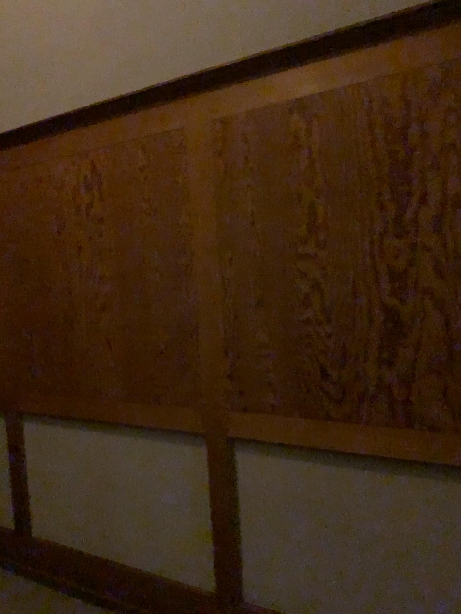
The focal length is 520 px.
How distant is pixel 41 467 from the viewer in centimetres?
264

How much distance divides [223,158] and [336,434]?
107 centimetres

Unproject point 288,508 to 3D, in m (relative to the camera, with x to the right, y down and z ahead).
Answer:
(0.22, 0.77, 1.91)

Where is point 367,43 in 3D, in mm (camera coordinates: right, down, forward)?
(434, -810, 1622)

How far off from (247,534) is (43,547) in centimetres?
124

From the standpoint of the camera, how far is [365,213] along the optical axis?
1659 millimetres

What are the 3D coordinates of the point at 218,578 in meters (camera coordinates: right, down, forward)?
(-0.04, 1.12, 2.08)

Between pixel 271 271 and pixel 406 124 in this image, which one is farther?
pixel 271 271

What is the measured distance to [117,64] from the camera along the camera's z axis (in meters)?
2.19

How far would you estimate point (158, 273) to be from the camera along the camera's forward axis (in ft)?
6.93

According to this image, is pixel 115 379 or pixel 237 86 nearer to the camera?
pixel 237 86

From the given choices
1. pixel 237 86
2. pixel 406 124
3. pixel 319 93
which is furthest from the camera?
pixel 237 86

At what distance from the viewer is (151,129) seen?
82.4 inches

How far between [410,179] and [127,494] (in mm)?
1780

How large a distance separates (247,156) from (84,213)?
0.86m

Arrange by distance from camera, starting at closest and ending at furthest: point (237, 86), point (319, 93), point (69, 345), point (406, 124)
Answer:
point (406, 124), point (319, 93), point (237, 86), point (69, 345)

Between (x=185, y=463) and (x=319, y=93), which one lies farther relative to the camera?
(x=185, y=463)

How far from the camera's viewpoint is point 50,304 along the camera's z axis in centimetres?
247

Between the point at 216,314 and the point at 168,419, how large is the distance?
52 centimetres

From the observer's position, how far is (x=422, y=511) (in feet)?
5.42

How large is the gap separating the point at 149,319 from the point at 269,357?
570 mm

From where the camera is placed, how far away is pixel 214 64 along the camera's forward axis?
196 cm

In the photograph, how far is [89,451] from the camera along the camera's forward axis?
2451 millimetres
